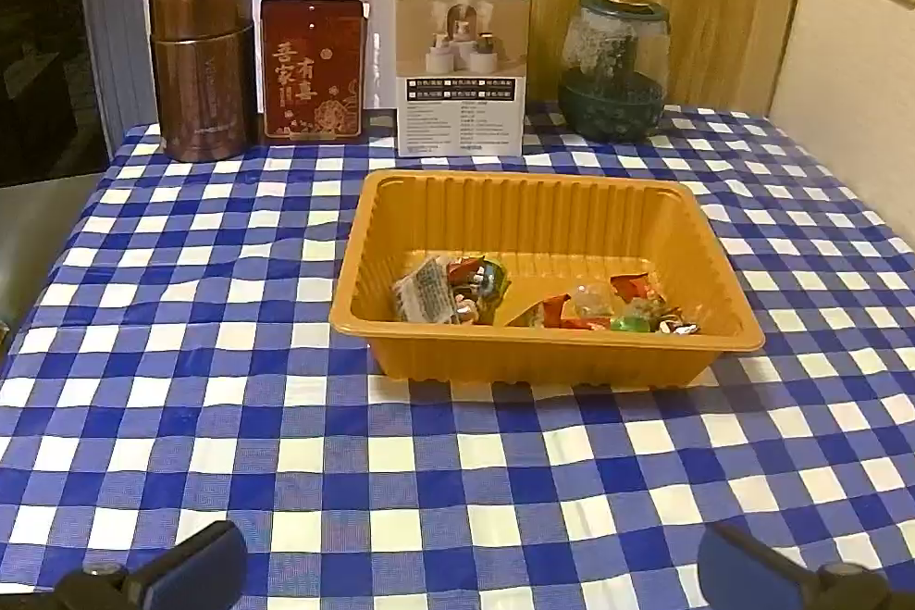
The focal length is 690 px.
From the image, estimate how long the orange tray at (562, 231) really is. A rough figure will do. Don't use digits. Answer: two hundred seventy-four millimetres
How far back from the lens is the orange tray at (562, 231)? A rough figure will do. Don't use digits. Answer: five hundred seventy-six millimetres
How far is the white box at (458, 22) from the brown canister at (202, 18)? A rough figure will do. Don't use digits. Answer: two hundred fifty-seven millimetres
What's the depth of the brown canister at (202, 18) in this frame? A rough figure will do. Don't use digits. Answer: five hundred eighty-nine millimetres
